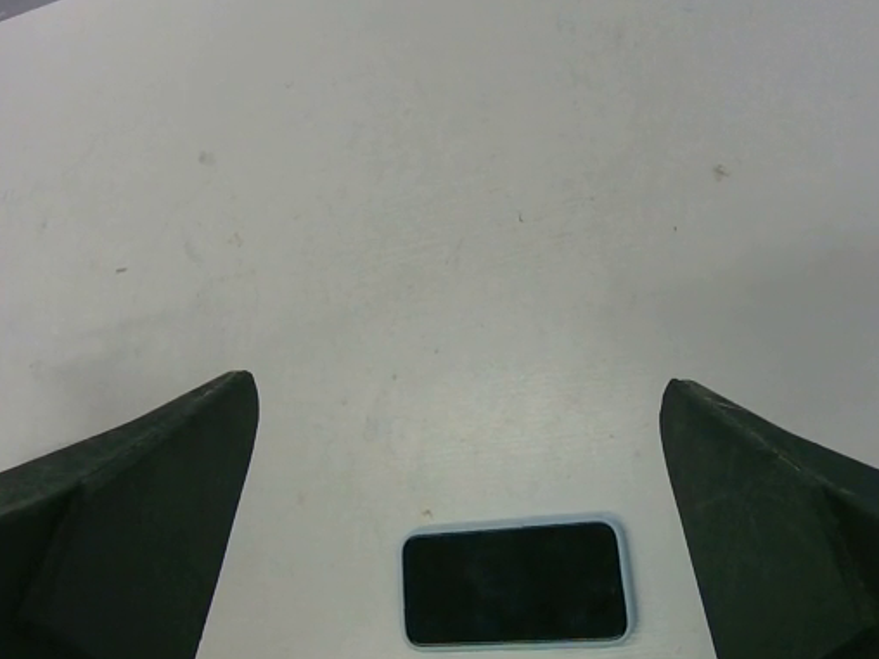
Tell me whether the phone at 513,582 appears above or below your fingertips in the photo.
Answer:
below
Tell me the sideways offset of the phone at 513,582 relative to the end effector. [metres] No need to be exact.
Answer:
right 0.03 metres
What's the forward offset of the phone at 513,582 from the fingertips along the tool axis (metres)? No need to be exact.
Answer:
0.06 metres
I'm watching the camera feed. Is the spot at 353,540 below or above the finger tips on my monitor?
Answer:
below
